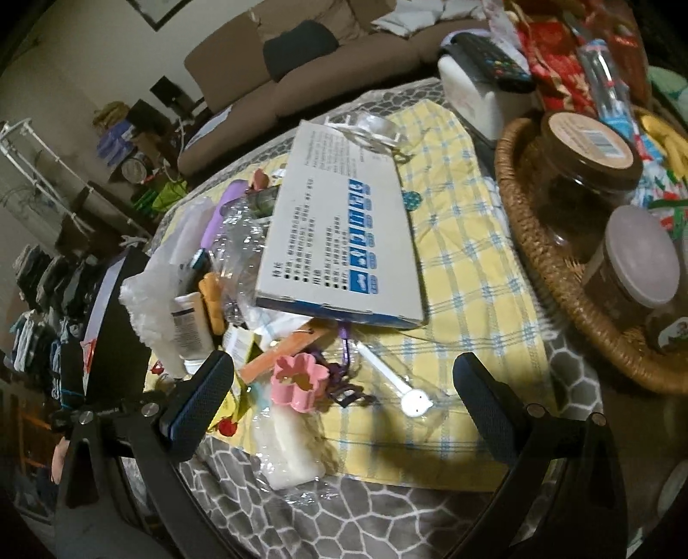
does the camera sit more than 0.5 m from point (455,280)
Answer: No
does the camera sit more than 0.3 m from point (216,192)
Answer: Yes
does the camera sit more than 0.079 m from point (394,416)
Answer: Yes
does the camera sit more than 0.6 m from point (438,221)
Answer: No
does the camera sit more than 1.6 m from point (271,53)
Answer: No
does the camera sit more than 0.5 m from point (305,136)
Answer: No
